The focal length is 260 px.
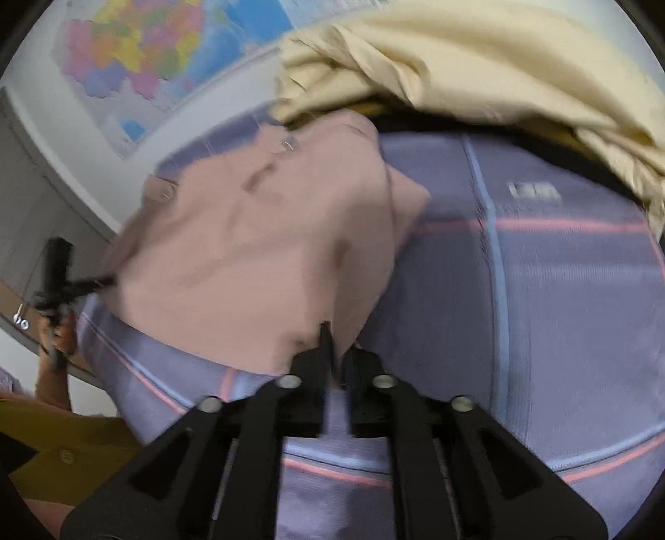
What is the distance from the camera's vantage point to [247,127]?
422 mm

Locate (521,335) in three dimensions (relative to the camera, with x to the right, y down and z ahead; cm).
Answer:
(10.1, 3.6, 10.8)

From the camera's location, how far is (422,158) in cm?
21.5

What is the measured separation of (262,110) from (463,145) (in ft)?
1.19

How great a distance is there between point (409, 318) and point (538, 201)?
137mm

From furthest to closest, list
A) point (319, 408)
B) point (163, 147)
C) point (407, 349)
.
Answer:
point (163, 147) → point (407, 349) → point (319, 408)

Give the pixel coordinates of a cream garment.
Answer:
(478, 62)

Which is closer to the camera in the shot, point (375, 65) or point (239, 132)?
point (375, 65)

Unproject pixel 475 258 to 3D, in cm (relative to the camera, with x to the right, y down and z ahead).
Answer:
(8.9, -0.6, 14.3)

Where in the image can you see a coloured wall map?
(146, 54)

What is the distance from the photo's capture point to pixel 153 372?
19.7cm

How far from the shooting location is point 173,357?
19.6cm

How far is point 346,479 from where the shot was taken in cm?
10.1

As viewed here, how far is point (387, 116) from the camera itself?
23.3cm

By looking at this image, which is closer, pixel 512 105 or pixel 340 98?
pixel 512 105

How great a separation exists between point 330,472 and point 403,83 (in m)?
0.26

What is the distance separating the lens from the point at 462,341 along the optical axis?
0.12 metres

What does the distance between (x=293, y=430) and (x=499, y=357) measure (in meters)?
0.11

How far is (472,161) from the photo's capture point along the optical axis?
0.19 metres
